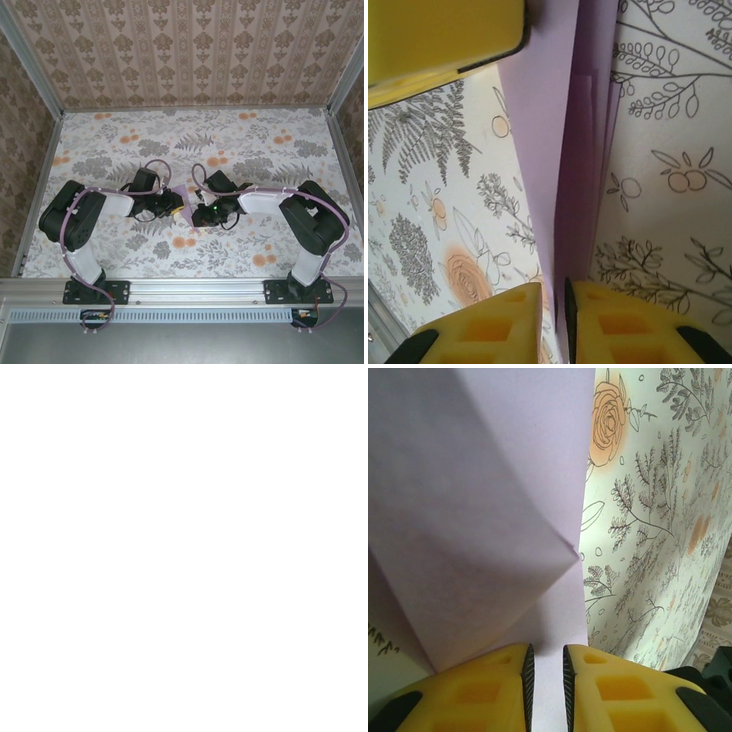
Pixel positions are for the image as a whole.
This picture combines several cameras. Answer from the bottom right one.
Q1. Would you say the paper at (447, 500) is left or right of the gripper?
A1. left

